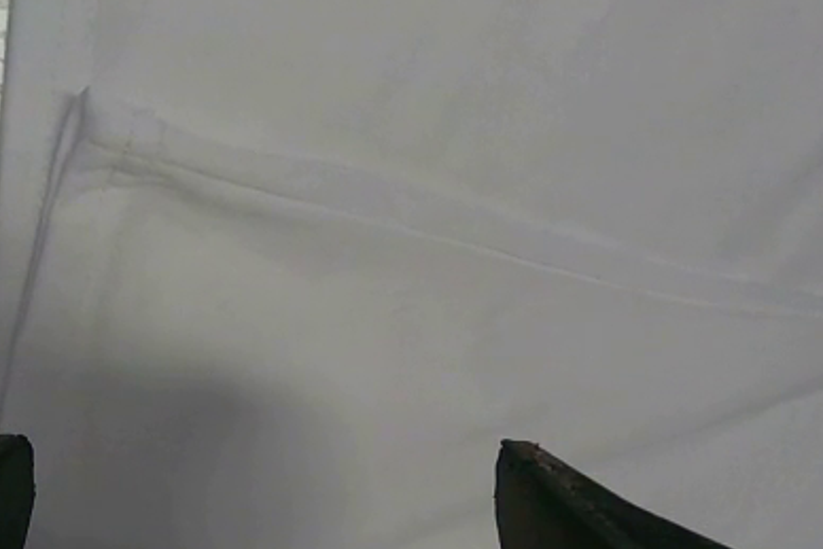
quick check: the white shirt at <476, 102> left or right of the tool tip
right
fingertips to the white shirt at <476, 102>, forward component along the gripper's pointing direction only (centimeters)?
12 centimeters
